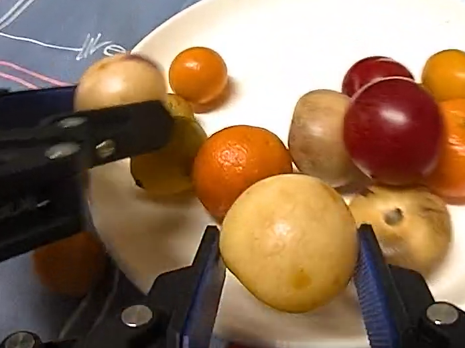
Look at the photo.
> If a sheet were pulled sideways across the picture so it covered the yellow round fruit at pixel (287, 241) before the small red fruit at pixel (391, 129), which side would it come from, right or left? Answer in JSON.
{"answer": "left"}
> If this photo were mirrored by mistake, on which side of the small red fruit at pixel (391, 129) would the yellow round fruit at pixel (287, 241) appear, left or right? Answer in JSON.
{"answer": "right"}
